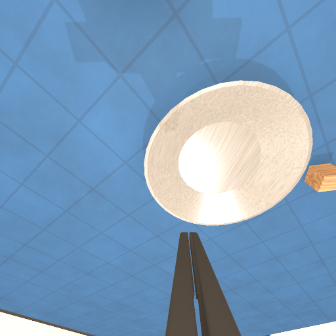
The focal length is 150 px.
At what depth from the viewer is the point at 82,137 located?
0.15 metres

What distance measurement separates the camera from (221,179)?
6.85 inches

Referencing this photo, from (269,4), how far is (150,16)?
8.5 centimetres

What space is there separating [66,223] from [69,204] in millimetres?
41

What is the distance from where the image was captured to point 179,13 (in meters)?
0.10

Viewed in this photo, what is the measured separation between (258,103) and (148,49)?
0.10 m

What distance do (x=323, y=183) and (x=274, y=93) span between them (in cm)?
11.8

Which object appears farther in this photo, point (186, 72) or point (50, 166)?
point (50, 166)

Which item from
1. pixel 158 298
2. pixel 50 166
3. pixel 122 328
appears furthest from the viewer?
pixel 122 328

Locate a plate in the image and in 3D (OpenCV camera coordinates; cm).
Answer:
(228, 153), at (6.5, -1.6, 15.6)

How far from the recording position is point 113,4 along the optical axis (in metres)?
0.10

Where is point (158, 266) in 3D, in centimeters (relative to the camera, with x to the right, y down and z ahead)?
(-1.8, 18.0, 28.3)

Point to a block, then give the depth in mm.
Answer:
[325,177], 151 mm

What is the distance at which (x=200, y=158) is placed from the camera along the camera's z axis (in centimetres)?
16.0

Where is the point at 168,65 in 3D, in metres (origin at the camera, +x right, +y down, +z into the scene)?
(0.001, -0.085, 0.120)

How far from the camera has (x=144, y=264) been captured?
27.9 cm

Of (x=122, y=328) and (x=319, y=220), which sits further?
(x=122, y=328)

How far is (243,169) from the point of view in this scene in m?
0.17

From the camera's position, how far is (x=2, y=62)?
0.12 m
